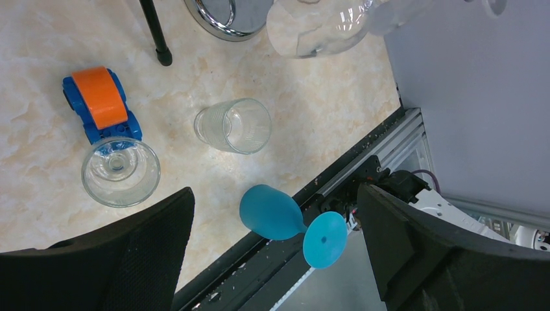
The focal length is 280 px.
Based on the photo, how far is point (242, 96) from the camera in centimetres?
45.3

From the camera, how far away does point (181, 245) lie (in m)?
0.13

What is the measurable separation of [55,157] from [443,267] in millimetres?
396

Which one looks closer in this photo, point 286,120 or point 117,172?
point 117,172

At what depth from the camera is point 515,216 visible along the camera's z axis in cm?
69.6

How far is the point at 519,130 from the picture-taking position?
598 mm

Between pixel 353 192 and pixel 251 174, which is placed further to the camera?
pixel 353 192

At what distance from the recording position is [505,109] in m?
0.60

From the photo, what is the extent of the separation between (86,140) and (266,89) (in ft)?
0.89

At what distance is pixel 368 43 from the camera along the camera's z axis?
61.3 cm

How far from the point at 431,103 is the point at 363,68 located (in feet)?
0.78

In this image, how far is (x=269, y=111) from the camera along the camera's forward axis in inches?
19.05

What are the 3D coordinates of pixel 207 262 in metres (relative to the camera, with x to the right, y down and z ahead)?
(-0.115, 0.170, 0.446)

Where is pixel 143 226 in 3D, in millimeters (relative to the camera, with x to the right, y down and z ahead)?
(-45, 23, 91)

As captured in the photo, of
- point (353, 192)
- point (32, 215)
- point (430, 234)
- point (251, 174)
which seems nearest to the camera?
point (430, 234)

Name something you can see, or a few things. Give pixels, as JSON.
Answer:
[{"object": "blue glass", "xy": [269, 210]}]

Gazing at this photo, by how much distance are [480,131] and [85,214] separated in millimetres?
796

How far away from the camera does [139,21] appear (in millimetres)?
359
